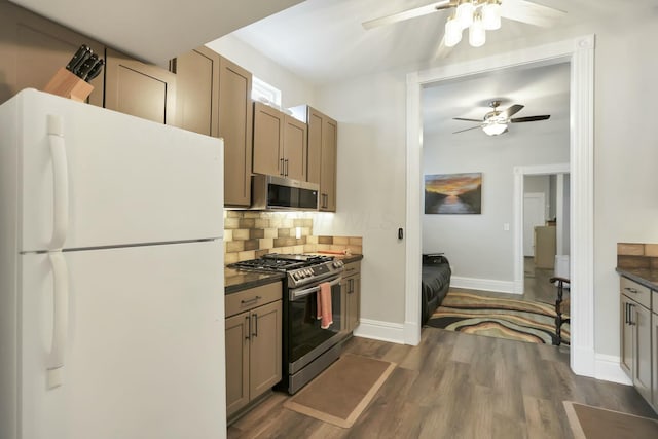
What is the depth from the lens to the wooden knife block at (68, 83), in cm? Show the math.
Edges: (50, 79), (86, 100)
Real size across the view ≈ 15.5 cm
Apparent size = sqrt((86 - 50)^2 + (100 - 79)^2) = 42 px
Focal length ≈ 320 px
Depth = focal length * real size / apparent size = 320 * 15.5 / 42 = 118.1 cm
